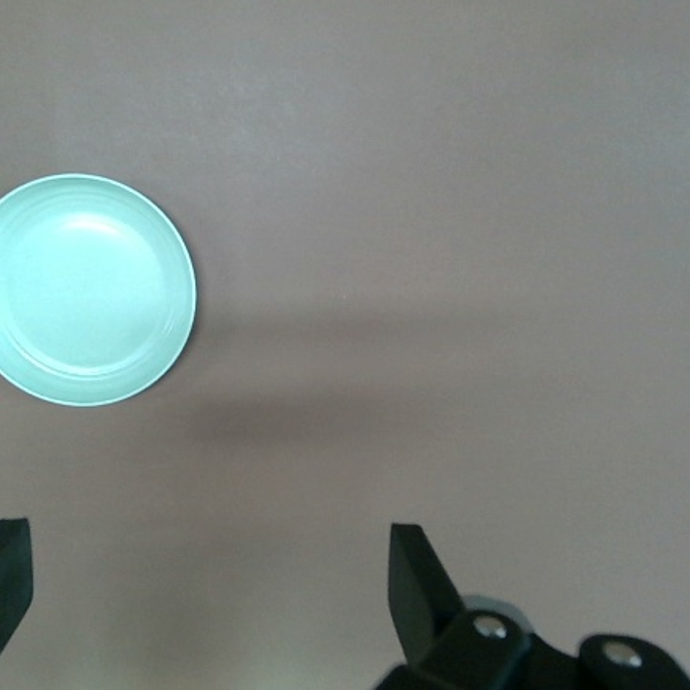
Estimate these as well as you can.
Tell me how the hand must move, in its own frame, to be at the green plate at pixel (79, 289). No need to be exact. Reply in plain English.
14cm to the left, 4cm up and 38cm forward to get there.
